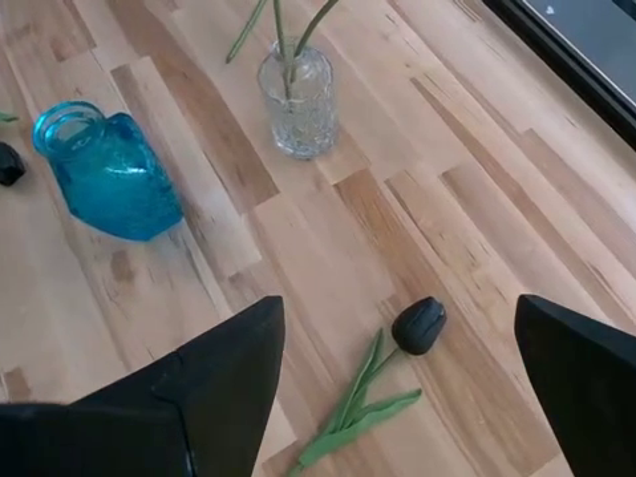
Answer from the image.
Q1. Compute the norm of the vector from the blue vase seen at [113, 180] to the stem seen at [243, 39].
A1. 10.1 inches

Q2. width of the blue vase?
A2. 2.6 inches

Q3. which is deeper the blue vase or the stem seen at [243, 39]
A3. the stem

